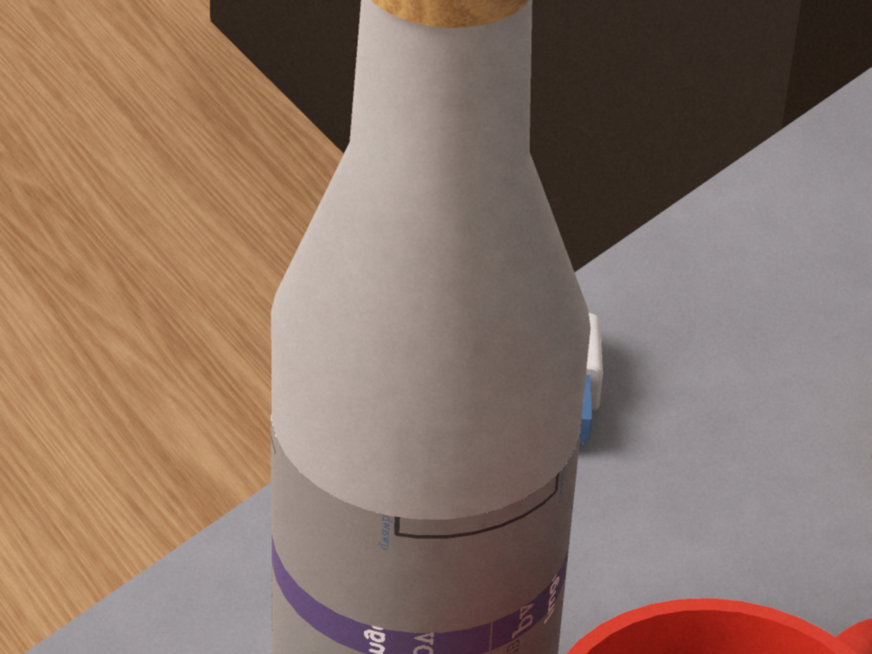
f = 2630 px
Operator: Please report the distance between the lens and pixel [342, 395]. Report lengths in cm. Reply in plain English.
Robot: Relative to the camera, pixel [342, 395] sits at a depth of 47.3 centimetres.
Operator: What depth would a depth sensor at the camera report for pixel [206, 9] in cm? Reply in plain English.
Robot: Looking through the camera, pixel [206, 9] is about 224.7 centimetres away.
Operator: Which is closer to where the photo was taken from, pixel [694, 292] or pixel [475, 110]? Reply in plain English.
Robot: Weighing pixel [694, 292] against pixel [475, 110] for camera distance, the nearer is pixel [475, 110].
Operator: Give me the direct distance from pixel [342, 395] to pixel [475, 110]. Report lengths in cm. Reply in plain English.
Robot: The 3D distance between pixel [342, 395] and pixel [475, 110] comes to 6.1 centimetres.
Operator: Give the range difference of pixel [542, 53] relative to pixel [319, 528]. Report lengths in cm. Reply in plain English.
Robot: Depth-wise, pixel [542, 53] exceeds pixel [319, 528] by 128.0 centimetres.
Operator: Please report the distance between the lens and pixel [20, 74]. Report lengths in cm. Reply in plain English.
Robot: The camera's distance to pixel [20, 74] comes out to 216.4 centimetres.
